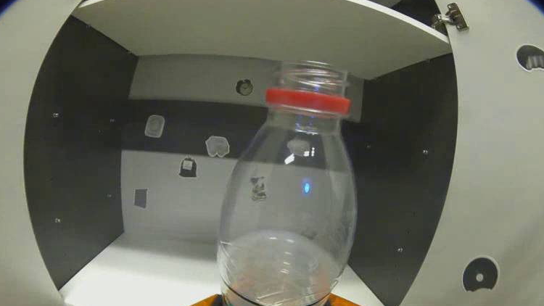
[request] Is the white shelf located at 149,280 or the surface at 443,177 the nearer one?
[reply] the surface at 443,177
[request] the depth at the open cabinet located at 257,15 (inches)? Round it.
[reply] around 11 inches
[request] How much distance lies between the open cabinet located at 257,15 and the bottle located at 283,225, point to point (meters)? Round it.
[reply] around 0.31 meters
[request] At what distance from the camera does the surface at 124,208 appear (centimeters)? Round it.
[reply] around 42 centimeters
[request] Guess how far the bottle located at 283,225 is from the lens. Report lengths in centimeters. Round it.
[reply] around 7 centimeters
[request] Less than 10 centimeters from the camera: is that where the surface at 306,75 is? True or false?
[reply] true
